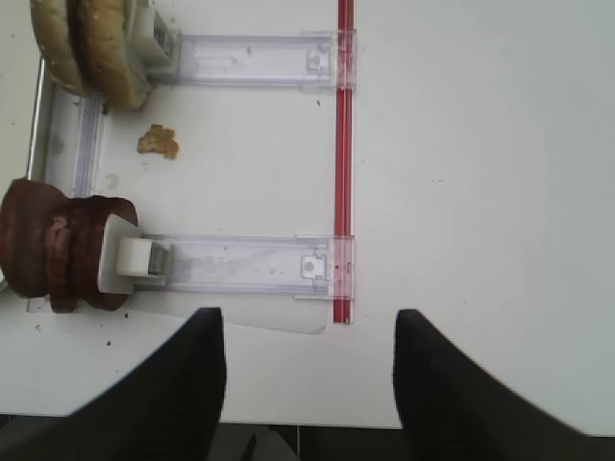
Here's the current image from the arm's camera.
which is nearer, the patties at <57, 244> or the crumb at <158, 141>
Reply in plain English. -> The patties is closer to the camera.
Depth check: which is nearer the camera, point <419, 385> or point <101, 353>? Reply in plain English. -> That would be point <419, 385>.
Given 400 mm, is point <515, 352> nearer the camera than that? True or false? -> True.
